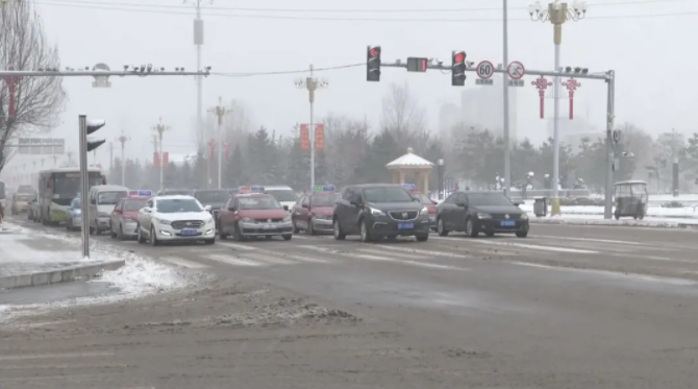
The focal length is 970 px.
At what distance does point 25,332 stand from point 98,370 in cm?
289

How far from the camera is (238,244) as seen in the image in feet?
93.7

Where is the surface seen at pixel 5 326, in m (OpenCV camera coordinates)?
(-4.03, 1.55, 11.34)

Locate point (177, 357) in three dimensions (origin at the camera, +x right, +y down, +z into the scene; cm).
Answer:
(-160, 152, 902)

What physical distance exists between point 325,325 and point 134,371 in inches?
124

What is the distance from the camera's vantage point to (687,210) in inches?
2117

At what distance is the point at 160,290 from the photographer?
15.4 metres

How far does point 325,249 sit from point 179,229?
203 inches

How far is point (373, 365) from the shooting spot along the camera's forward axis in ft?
27.9

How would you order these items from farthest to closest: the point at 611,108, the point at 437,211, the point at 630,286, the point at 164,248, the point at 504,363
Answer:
the point at 611,108 > the point at 437,211 > the point at 164,248 > the point at 630,286 > the point at 504,363

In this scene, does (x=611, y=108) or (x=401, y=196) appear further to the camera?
(x=611, y=108)

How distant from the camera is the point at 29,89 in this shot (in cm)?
4997

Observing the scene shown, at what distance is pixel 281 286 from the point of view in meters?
15.8

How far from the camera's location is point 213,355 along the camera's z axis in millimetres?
9102

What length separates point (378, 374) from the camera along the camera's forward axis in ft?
26.5

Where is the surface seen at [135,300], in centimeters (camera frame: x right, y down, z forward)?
(-309, 154, 1398)

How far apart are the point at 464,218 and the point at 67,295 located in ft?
56.0

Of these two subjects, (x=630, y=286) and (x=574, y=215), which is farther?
(x=574, y=215)

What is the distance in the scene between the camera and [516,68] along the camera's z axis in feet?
125

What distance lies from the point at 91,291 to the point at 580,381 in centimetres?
997

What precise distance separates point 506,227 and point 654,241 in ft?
14.5

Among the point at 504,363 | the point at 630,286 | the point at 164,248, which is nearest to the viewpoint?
the point at 504,363

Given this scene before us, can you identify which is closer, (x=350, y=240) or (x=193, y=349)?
(x=193, y=349)
